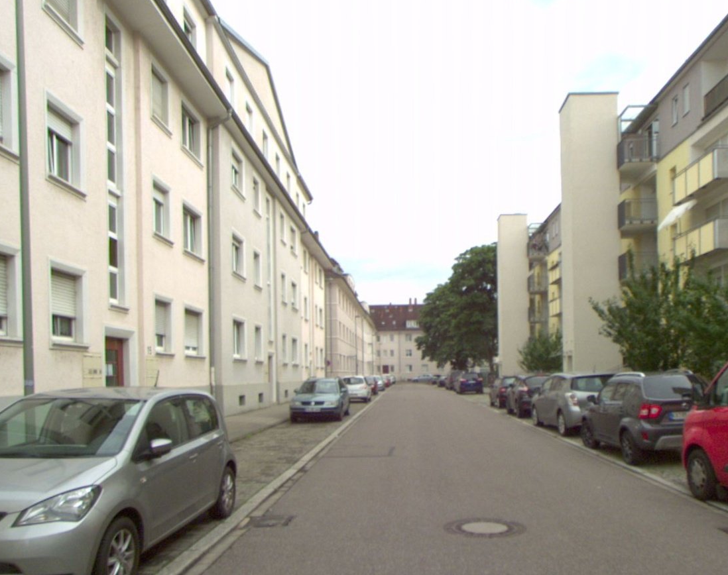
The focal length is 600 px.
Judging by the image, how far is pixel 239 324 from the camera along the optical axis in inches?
902

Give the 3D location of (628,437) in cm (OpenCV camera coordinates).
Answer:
(467, 264, 1008)

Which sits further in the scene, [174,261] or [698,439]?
[174,261]

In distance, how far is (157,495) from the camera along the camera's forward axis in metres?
4.79

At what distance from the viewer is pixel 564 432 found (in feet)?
47.1

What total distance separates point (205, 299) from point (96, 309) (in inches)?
272

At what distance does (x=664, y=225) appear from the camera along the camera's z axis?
2708 centimetres

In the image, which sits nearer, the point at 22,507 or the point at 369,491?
the point at 22,507

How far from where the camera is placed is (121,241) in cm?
1491

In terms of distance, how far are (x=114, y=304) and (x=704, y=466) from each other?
501 inches

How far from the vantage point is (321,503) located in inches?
303

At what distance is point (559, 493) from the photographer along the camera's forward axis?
8.05 metres

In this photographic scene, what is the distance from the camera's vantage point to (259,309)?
25415 mm

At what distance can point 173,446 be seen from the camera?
5704mm

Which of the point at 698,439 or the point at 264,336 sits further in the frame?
the point at 264,336

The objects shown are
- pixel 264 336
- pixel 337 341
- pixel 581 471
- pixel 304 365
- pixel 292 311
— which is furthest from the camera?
pixel 337 341

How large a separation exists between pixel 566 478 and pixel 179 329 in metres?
12.1

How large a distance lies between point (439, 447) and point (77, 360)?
7.68m

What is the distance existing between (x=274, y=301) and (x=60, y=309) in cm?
1685

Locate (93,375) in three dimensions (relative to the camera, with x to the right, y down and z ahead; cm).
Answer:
(-556, 190, 1276)

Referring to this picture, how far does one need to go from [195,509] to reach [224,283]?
15.7 meters

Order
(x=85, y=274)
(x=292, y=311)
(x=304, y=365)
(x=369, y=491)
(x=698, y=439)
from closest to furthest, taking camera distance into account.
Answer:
(x=698, y=439), (x=369, y=491), (x=85, y=274), (x=292, y=311), (x=304, y=365)

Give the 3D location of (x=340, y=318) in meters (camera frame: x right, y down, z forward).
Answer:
(-2.02, 3.06, 54.72)
